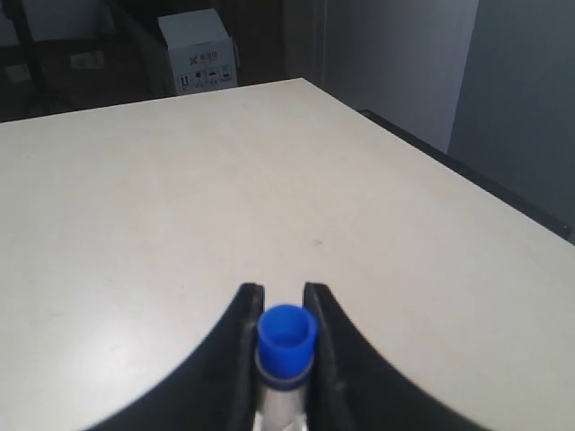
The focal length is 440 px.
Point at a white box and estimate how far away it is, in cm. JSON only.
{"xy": [199, 52], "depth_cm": 134.9}
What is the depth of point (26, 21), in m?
1.154
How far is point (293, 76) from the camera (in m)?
1.639
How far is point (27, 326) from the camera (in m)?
0.303
